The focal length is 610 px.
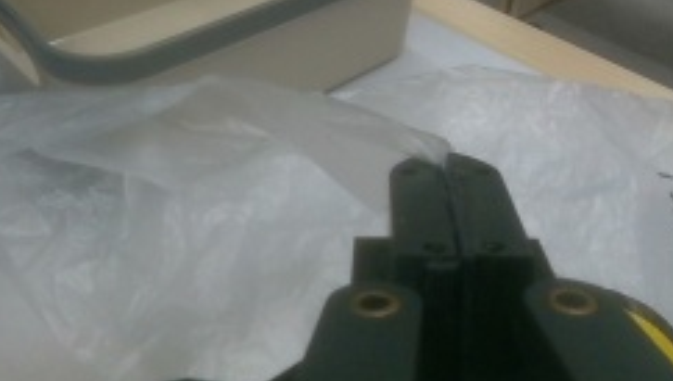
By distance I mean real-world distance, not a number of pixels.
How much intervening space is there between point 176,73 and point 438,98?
0.549 feet

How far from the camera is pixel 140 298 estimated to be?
28.7 cm

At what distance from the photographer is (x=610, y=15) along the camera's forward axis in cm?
198.2

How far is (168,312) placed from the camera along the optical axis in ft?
0.928

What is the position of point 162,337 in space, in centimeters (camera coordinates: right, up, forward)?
(-7.6, -6.5, 27.8)

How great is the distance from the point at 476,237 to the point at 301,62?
1.034 ft

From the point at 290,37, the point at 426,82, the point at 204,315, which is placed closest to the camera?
the point at 204,315

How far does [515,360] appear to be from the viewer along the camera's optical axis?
0.079 metres

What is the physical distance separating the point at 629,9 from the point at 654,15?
86 mm

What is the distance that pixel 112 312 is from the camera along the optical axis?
28.5 cm

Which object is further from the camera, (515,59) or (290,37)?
(515,59)

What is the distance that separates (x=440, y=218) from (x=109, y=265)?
23.9 cm

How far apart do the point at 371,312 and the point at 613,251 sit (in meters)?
0.275

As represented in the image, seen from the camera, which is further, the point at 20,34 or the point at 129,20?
the point at 129,20

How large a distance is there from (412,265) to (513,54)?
454 millimetres

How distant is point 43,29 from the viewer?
0.446 m

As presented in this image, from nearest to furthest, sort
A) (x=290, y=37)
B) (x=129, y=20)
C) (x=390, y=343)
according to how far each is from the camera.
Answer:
(x=390, y=343) → (x=290, y=37) → (x=129, y=20)

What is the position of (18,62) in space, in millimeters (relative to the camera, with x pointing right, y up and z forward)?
(-178, 72, 351)

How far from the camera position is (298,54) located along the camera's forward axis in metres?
0.376

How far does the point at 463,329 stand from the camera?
0.263 ft

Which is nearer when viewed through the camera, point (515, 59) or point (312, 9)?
point (312, 9)

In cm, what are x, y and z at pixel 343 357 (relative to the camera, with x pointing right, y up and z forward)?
(0.1, -1.7, 6.2)

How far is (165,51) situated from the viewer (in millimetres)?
302
